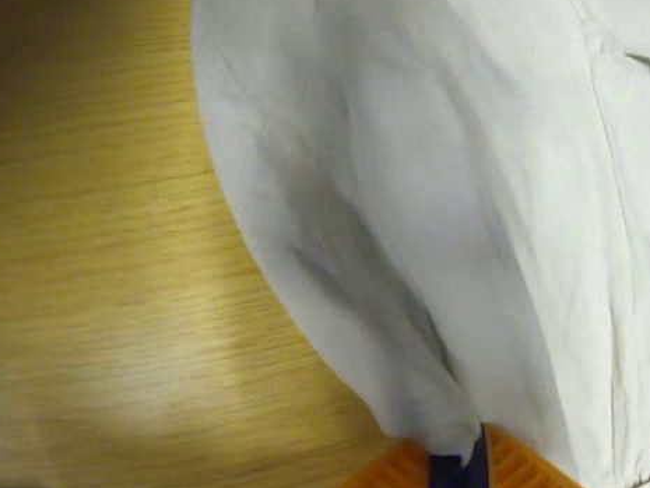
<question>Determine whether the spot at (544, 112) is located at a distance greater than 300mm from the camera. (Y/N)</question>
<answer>N.</answer>
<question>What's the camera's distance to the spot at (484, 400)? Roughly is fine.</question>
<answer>That's 13cm.</answer>
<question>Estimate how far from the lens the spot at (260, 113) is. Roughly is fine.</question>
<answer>I'd estimate 14cm.</answer>
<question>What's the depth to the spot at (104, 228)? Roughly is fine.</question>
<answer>It's about 13cm away.</answer>
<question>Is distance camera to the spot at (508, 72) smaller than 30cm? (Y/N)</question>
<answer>Y.</answer>
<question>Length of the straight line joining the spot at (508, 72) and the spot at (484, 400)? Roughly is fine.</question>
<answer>They're about 14cm apart.</answer>
